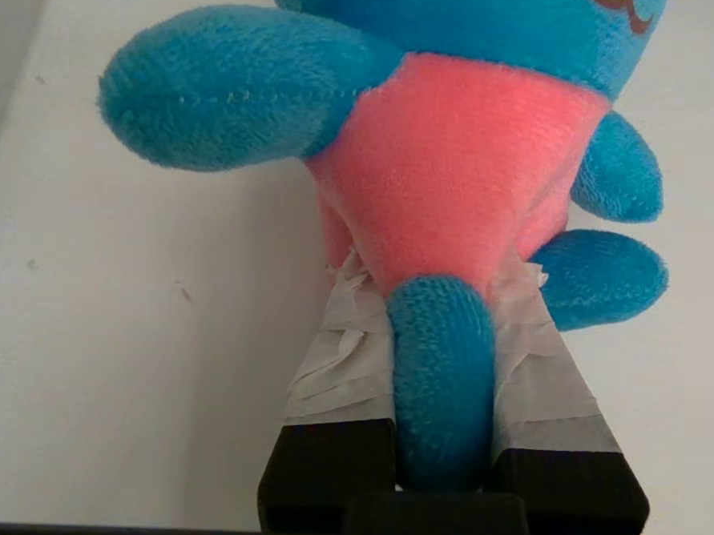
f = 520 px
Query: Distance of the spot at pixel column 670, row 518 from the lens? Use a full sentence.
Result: From the lens, the spot at pixel column 670, row 518 is about 15.7 cm away.
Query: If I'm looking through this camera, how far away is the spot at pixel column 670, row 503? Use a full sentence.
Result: In camera coordinates, the spot at pixel column 670, row 503 has a depth of 15.9 cm.
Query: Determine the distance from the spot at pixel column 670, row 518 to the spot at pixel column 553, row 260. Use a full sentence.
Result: The estimated distance from the spot at pixel column 553, row 260 to the spot at pixel column 670, row 518 is 9.5 cm.
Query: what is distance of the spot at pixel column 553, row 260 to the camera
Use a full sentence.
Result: The depth of the spot at pixel column 553, row 260 is 13.5 cm.
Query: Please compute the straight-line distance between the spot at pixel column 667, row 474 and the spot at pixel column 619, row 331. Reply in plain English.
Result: Straight-line distance, the spot at pixel column 667, row 474 to the spot at pixel column 619, row 331: 5.0 cm.
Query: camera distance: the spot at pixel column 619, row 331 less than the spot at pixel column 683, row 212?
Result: yes
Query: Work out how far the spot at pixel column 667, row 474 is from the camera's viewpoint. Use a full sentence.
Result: The distance between the lens and the spot at pixel column 667, row 474 is 16.3 cm.
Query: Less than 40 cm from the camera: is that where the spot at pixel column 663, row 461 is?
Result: yes
